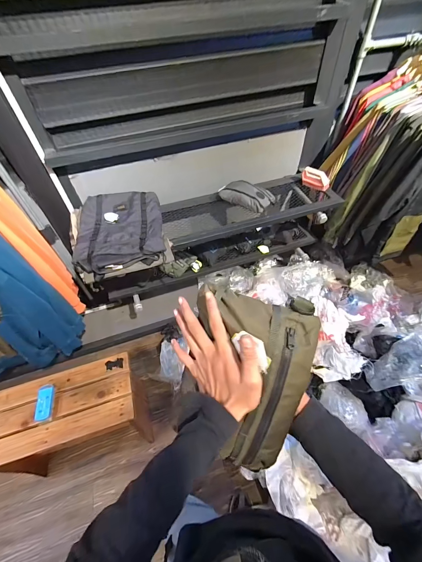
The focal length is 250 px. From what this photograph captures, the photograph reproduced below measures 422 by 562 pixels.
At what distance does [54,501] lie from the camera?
1200 mm

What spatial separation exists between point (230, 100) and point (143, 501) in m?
1.516

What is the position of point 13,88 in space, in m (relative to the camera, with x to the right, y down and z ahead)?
(-0.661, -0.645, 0.850)

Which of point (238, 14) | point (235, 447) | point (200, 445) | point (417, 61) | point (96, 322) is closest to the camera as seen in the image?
point (200, 445)

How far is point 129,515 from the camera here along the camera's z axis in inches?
11.16

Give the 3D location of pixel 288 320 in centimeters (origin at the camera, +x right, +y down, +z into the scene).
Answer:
(10.3, 5.2, 33.6)

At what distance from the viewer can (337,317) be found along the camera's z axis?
1.142 meters

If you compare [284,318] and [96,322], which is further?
[96,322]

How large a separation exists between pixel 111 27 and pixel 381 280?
1935 mm

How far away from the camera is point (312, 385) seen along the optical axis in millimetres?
1233

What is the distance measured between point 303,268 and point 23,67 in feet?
5.032

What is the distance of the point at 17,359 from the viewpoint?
1.199 m

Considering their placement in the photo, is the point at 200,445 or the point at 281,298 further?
the point at 281,298

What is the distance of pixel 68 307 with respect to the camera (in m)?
1.233

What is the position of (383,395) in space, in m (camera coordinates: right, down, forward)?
(0.778, 0.518, 1.146)

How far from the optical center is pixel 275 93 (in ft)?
4.048

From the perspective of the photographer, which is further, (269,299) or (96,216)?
(269,299)

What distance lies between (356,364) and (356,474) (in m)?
0.966

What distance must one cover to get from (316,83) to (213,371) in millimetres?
1424

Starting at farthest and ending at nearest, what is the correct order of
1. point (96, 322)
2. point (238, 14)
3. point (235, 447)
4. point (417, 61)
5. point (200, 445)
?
1. point (96, 322)
2. point (417, 61)
3. point (238, 14)
4. point (235, 447)
5. point (200, 445)

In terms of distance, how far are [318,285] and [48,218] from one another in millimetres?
1473

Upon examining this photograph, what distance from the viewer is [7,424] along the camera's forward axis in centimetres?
93.0

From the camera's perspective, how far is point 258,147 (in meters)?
1.418
